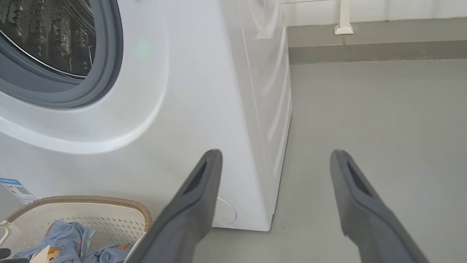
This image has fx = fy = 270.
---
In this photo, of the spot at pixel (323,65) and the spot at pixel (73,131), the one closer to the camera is the spot at pixel (73,131).
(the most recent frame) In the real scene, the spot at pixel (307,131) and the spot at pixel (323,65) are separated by 38.3cm, point to point.
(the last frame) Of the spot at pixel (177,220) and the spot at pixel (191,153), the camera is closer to the spot at pixel (177,220).
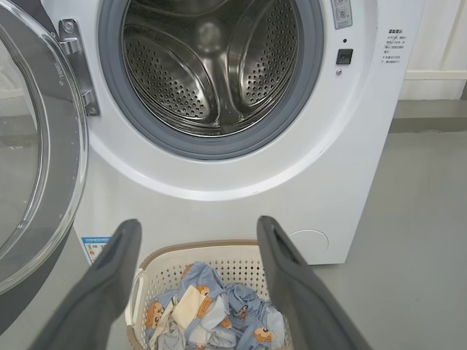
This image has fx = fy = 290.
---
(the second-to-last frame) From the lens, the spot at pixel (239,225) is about 49.5cm away.
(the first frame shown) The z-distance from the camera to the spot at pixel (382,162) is 57.3cm.
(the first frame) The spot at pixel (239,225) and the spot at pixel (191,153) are 17.7cm apart.
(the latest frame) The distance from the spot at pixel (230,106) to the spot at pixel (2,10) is 57.1cm.
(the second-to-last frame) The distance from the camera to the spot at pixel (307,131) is 70.8cm.
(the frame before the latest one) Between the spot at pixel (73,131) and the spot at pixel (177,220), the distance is 46.1cm.
